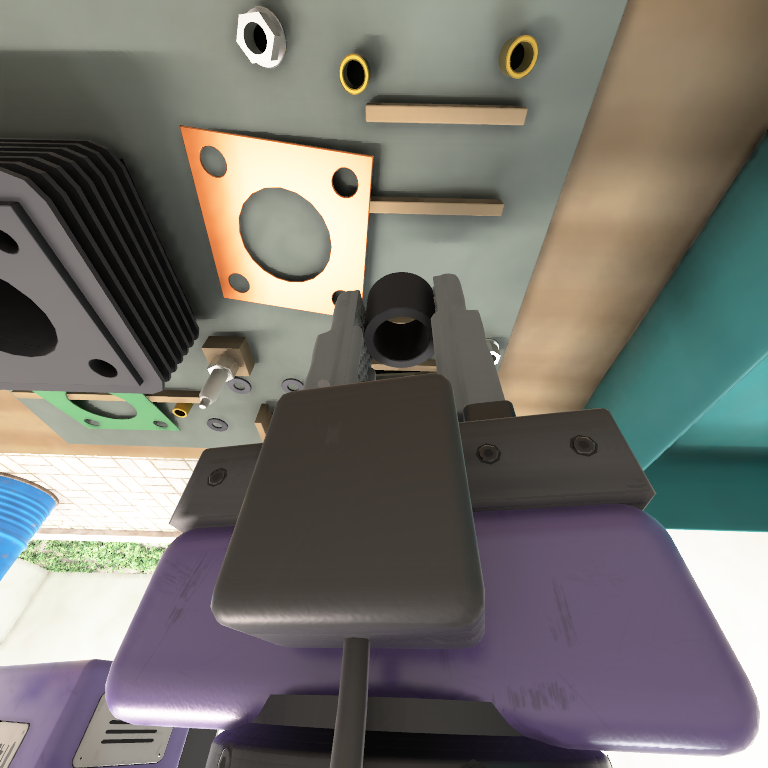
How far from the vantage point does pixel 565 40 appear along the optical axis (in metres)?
0.135

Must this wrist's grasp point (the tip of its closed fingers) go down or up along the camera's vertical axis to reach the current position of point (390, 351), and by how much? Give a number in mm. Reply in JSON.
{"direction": "down", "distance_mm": 19}

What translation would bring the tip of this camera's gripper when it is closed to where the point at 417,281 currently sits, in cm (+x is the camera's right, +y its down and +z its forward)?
(0.7, -1.0, -1.0)

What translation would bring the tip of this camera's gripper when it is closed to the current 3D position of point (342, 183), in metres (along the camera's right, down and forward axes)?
(-0.029, -0.069, 0.019)

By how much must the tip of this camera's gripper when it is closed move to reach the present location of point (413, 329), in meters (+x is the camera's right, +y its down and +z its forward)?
(0.006, 0.008, 0.007)

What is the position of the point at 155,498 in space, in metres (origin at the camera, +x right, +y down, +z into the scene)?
(-1.567, 0.785, 2.311)

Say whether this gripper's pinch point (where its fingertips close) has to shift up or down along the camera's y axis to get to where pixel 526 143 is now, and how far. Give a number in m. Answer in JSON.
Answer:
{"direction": "up", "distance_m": 0.080}

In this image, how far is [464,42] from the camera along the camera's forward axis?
0.136 meters

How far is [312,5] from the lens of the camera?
0.130 metres

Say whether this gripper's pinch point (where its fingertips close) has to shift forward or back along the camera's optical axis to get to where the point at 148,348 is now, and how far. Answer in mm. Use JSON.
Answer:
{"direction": "forward", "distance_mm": 26}

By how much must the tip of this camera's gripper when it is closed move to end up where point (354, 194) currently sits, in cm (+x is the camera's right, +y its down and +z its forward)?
(-2.3, -6.1, 1.5)

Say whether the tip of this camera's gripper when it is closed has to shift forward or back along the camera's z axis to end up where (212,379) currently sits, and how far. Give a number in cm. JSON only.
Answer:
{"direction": "forward", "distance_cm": 7.2}

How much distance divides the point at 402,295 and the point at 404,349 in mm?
27

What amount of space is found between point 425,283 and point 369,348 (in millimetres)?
38

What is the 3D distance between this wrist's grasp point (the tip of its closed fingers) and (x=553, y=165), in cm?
10.6

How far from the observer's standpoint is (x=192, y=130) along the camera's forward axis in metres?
0.158

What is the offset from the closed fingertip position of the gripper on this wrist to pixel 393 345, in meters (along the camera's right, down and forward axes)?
(-0.003, 0.016, 0.001)

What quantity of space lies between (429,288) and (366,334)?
36mm

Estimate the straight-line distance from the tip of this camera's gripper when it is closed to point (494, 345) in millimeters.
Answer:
112

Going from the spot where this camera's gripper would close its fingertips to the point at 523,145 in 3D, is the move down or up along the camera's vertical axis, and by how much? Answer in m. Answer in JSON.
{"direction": "up", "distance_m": 0.079}
